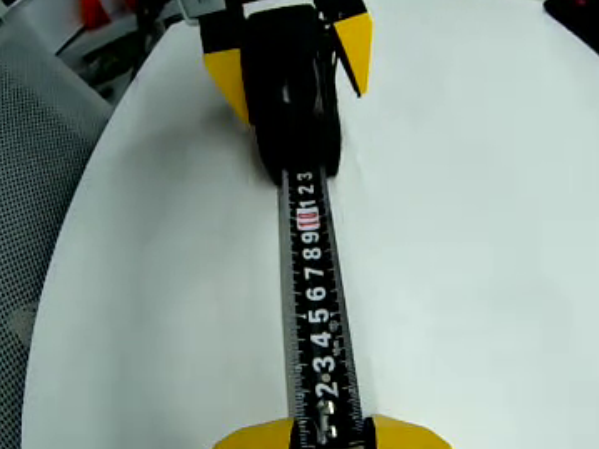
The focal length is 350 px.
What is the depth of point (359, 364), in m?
0.138
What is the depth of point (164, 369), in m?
0.141
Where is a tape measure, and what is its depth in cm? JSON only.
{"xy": [326, 408], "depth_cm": 11.6}
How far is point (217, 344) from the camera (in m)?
0.147
